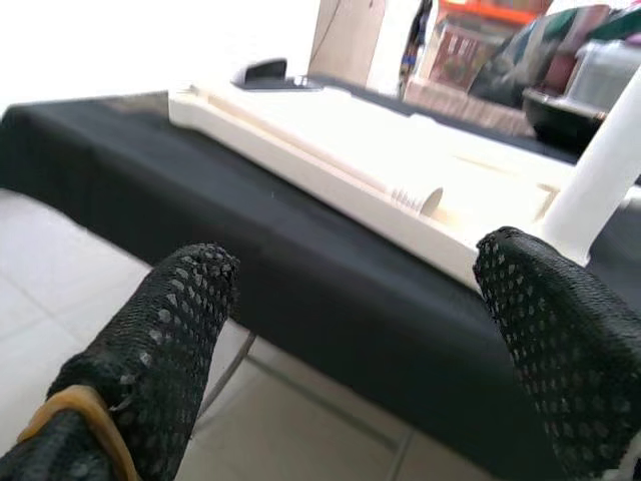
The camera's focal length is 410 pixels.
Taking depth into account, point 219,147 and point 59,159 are 6.1 in apart.
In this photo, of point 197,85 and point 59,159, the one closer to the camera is point 59,159.
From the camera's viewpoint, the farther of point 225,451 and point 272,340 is point 225,451.
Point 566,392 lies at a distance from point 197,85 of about 20.9 in.
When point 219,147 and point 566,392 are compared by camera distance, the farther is point 219,147.
